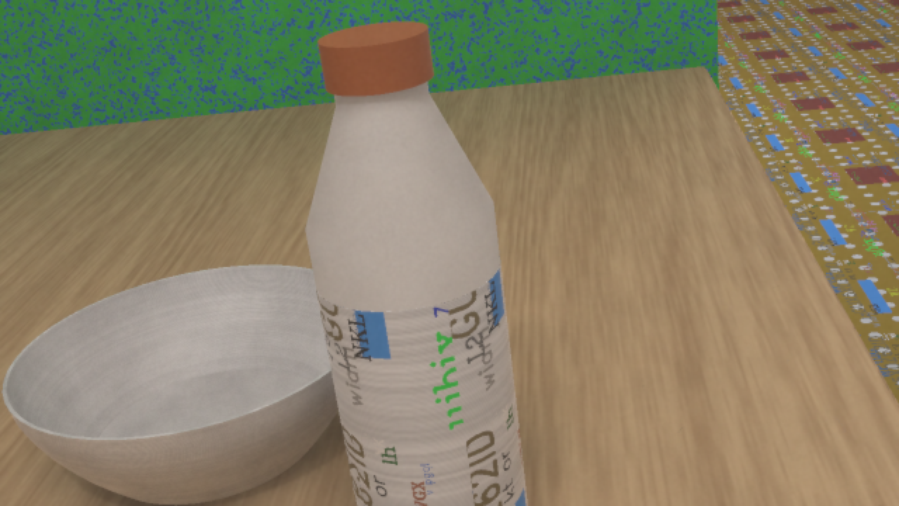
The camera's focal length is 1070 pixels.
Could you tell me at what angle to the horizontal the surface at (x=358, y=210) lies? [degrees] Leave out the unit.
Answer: 67
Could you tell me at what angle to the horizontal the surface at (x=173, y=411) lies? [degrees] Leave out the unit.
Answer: 0
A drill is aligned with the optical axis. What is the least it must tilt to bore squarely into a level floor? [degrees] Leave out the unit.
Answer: 67
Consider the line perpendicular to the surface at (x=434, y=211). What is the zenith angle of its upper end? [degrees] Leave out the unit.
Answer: 67
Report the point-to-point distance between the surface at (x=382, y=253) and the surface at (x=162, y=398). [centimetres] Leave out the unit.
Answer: 22
